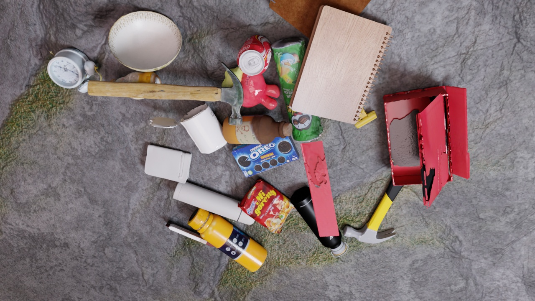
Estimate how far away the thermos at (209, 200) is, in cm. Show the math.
Opposite edges: (174, 191), (254, 220)
True span across the view ≈ 22.6 cm
Apparent span = √((254 - 174)² + (220 - 191)²) = 85 px
Focal length ≈ 380 px
Depth = focal length × true span / apparent span = 380 × 22.6 / 85 = 101.0 cm
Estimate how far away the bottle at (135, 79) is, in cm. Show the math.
Opposite edges: (132, 98), (158, 76)
True span across the view ≈ 7.7 cm
Apparent span = √((158 - 132)² + (98 - 76)²) = 34 px
Depth = focal length × true span / apparent span = 380 × 7.7 / 34 = 86.1 cm
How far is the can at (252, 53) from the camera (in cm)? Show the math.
Opposite edges: (253, 35), (253, 76)
True span across the view ≈ 8.4 cm
Apparent span = 76 - 35 = 41 px
Depth = focal length × true span / apparent span = 380 × 8.4 / 41 = 77.9 cm
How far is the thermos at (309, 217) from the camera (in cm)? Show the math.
Opposite edges: (296, 189), (342, 255)
True span across the view ≈ 21.2 cm
Apparent span = √((342 - 296)² + (255 - 189)²) = 80 px
Depth = focal length × true span / apparent span = 380 × 21.2 / 80 = 100.7 cm
